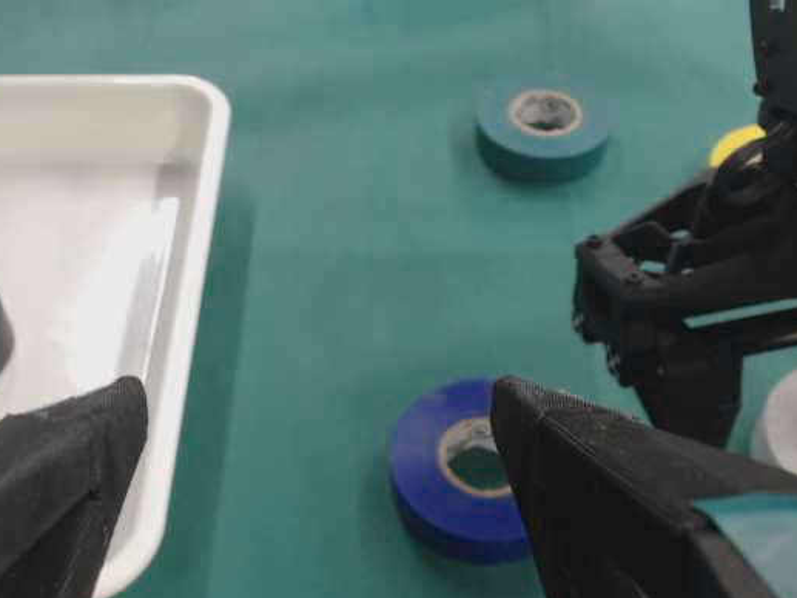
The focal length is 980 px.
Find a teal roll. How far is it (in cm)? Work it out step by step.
Location: (541, 124)
Edge pixels: (478, 128), (608, 128)
Size in the image = 608 − 478 = 130 px
Physical size ≈ 6.7 cm
Distance from the camera = focal length × physical size ÷ size in the image = 980 × 6.7 ÷ 130 = 50.5 cm
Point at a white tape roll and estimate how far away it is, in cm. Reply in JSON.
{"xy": [783, 438], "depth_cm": 38.8}
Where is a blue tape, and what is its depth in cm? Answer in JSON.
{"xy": [469, 527], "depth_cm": 36.7}
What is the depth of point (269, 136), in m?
0.541
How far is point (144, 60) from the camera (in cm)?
58.9
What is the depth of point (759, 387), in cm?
42.5
